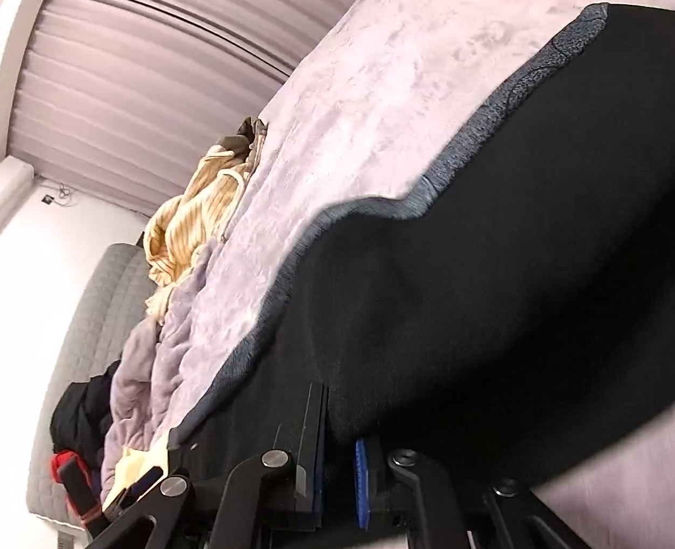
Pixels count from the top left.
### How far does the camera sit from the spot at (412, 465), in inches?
2.7

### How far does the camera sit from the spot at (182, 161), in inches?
74.0

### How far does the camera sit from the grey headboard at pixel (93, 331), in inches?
52.8

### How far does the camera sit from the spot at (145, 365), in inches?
31.0

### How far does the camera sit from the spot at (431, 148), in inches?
9.6

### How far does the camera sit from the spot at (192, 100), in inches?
62.6

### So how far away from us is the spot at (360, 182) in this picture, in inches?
12.5

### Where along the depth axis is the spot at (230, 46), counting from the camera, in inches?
55.3

